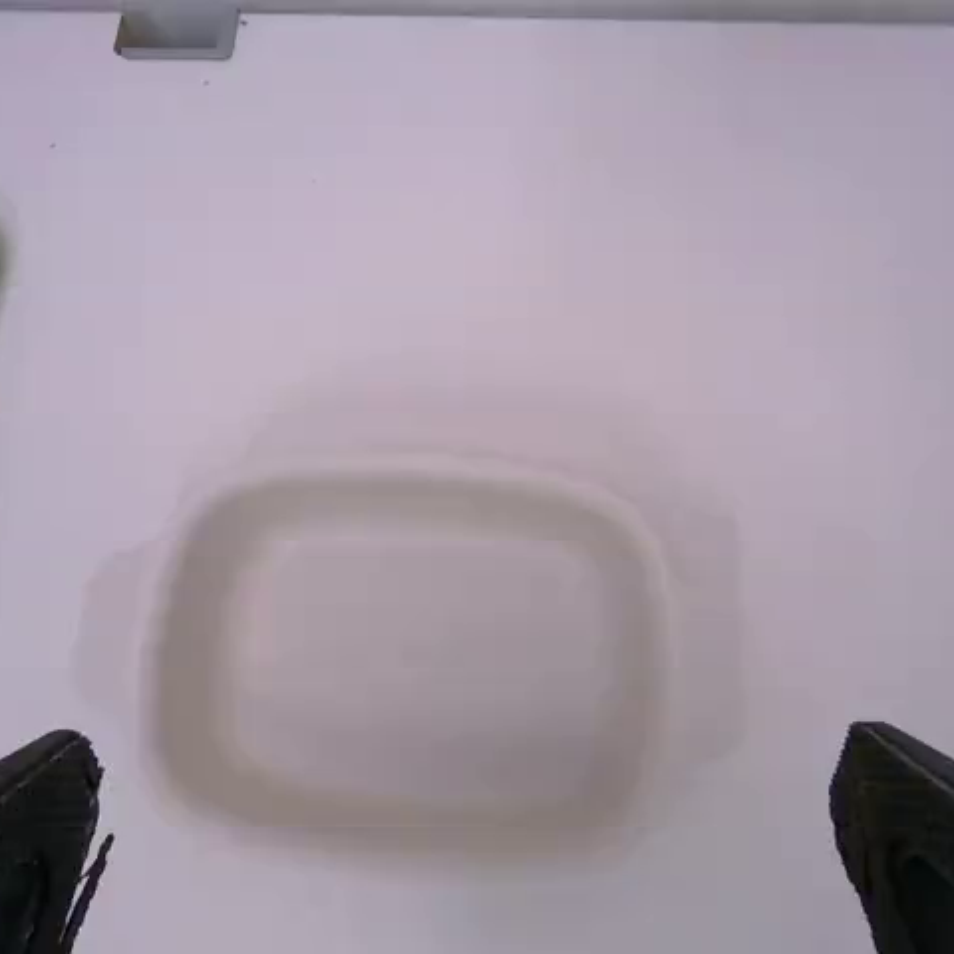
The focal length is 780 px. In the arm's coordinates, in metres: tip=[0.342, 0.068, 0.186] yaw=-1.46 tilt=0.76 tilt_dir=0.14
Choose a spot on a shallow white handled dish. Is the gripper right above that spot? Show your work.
Shallow white handled dish: at (205, 595)
Where the gripper would land: (492, 743)
Offset right in the picture ≈ -0.112 m
Offset up in the picture ≈ 0.057 m
Picture right, in the arm's axes = (cos(yaw), sin(yaw)) = (cos(-1.46), sin(-1.46)) = (0.111, -0.994)
Picture up, in the arm's axes = (-sin(yaw), cos(yaw)) = (0.994, 0.111)
Move = offset right × picture right + offset up × picture up = -0.112 × (0.111, -0.994) + 0.057 × (0.994, 0.111) = (0.044, 0.118) m
Target = tip + move = (0.342, 0.068) + (0.044, 0.118) = (0.386, 0.186) m
Distance to move = √(0.044² + 0.118²) = 0.126 m
Lined up (within 0.02 m)? 0.126 ≥ 0.02, so no
